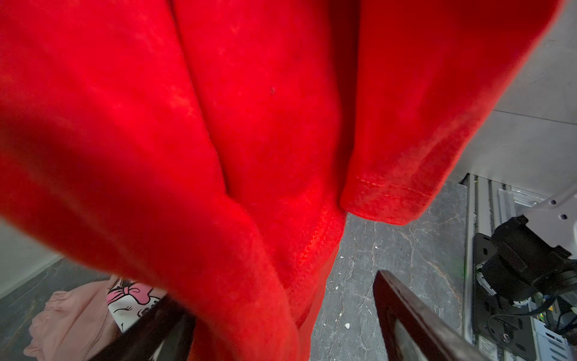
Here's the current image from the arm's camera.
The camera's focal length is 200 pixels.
From the fingertips, the distance to the red fabric located at column 249, row 124 comes to 72 mm.
Along where the gripper points, the separation between its tips and the pale pink sweatshirt located at column 68, row 325 is 123 mm.
For the TCP to aim directly at the pale pink sweatshirt located at column 68, row 325, the required in-plane correction is 339 mm left and 252 mm down.
